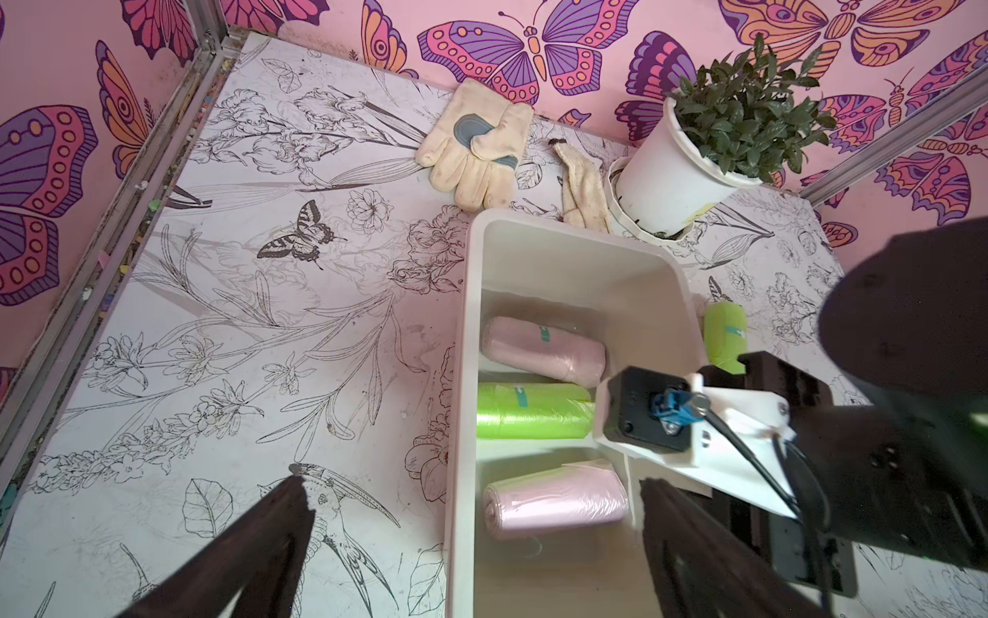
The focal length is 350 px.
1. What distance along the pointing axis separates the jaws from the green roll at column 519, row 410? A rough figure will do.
19 centimetres
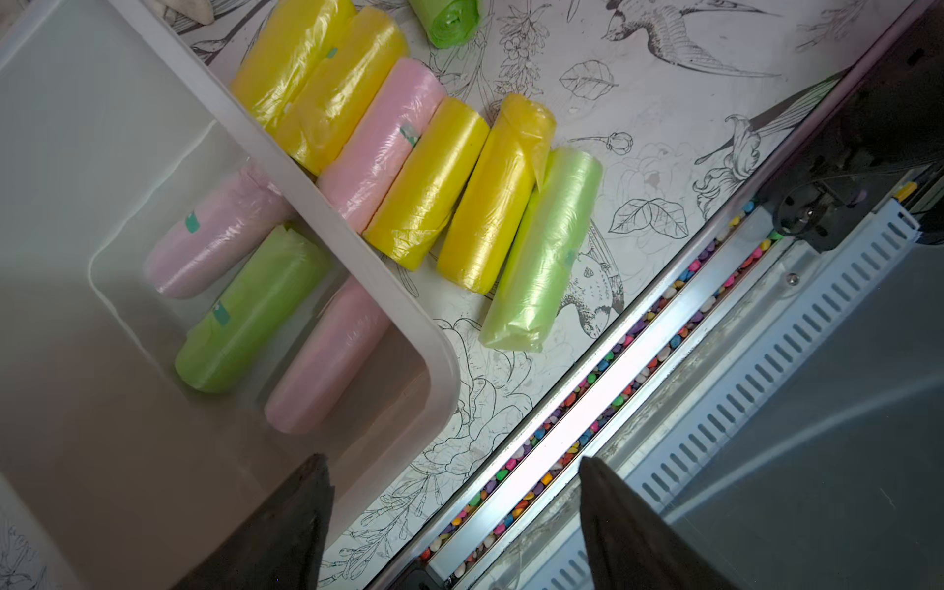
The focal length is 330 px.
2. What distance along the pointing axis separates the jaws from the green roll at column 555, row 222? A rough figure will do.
18 centimetres
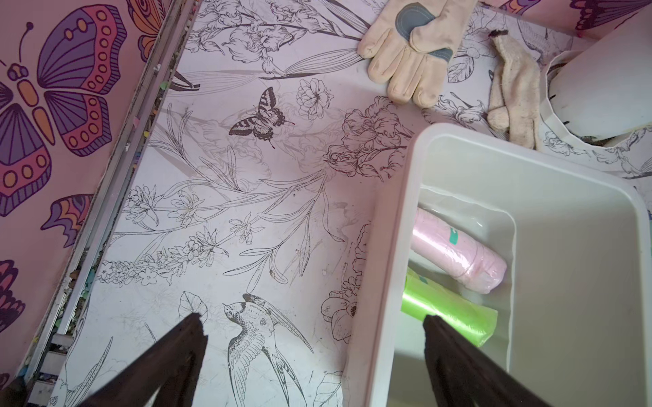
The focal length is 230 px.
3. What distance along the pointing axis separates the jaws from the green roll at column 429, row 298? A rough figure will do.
12 centimetres
